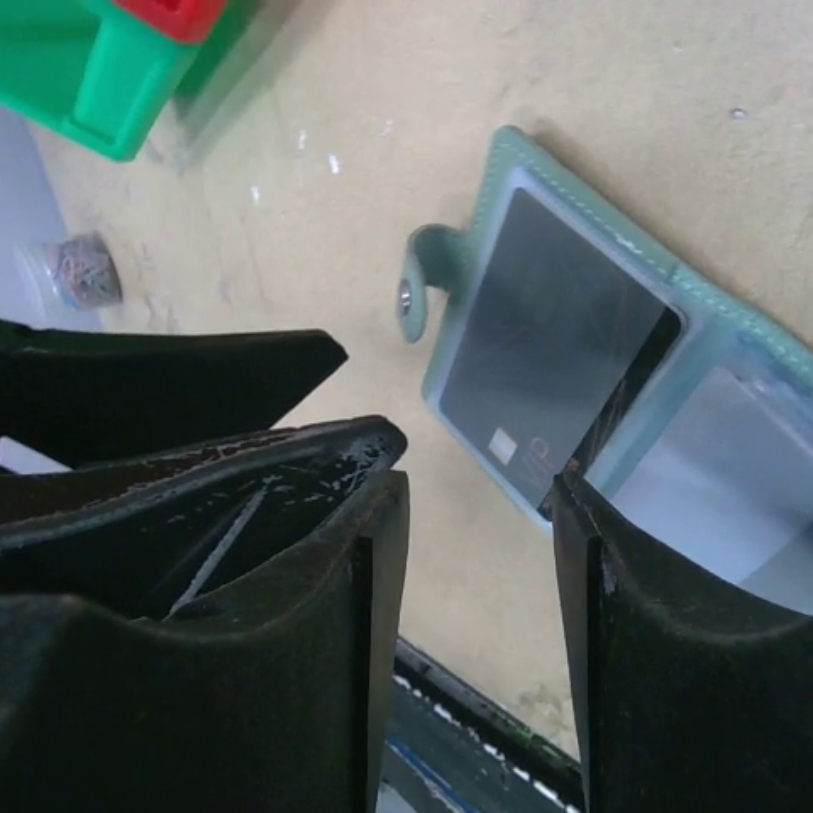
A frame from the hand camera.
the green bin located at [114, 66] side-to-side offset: Left 13.9 centimetres
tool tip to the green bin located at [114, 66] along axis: 17.7 centimetres
